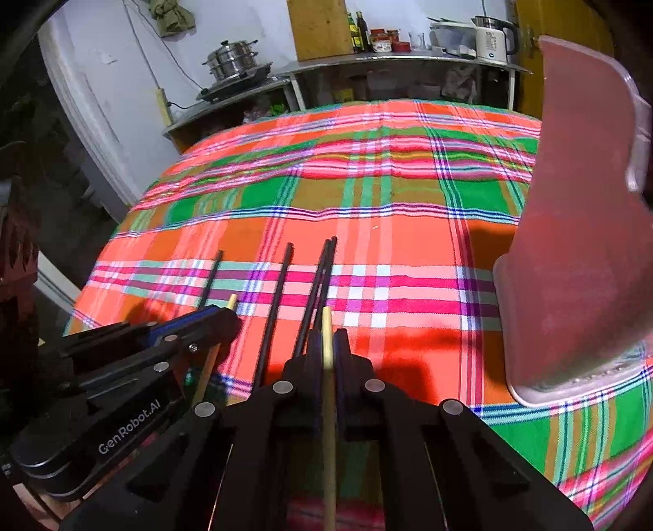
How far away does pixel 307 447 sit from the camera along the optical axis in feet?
0.331

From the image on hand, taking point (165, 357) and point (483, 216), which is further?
point (483, 216)

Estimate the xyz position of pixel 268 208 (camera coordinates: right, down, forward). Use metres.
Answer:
(-0.047, -0.055, 0.205)

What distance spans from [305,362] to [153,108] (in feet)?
4.695

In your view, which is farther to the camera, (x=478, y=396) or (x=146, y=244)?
(x=146, y=244)

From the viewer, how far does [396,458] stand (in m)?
0.047

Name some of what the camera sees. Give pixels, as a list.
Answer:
- pink holder (579, 228)

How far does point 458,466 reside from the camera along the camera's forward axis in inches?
1.71

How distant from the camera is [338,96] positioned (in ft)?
3.615

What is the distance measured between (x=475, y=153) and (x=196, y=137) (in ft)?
4.793

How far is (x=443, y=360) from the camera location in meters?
0.113

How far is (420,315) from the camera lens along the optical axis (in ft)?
0.426

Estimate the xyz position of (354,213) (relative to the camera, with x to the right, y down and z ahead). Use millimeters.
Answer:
(23, -46, 184)

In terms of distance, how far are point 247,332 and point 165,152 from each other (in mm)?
1353

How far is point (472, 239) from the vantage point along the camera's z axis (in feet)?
0.485

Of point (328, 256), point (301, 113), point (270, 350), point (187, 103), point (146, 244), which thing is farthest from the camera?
point (187, 103)

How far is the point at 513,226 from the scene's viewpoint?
145mm

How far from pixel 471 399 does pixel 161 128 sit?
148.2 cm
